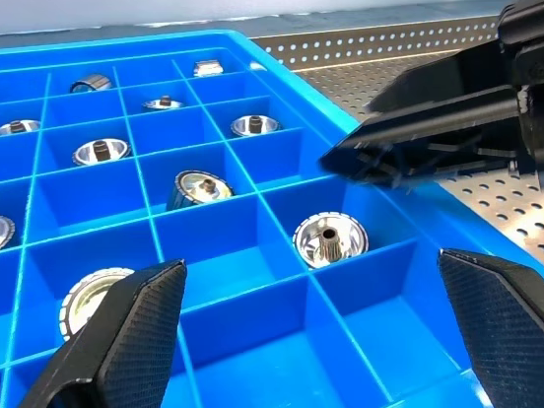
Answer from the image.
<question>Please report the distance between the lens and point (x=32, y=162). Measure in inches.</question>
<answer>Point (x=32, y=162) sits about 9.5 in away.</answer>
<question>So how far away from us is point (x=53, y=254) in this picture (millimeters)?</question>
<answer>It's 165 mm away.</answer>
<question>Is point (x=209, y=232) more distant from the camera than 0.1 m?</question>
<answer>yes</answer>
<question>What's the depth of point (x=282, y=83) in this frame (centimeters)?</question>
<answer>I'd estimate 26.3 cm.</answer>
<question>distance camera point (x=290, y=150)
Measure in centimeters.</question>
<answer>Looks like 24.9 cm.</answer>
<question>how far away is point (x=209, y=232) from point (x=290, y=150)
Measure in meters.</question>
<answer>Roughly 0.086 m in a straight line.</answer>
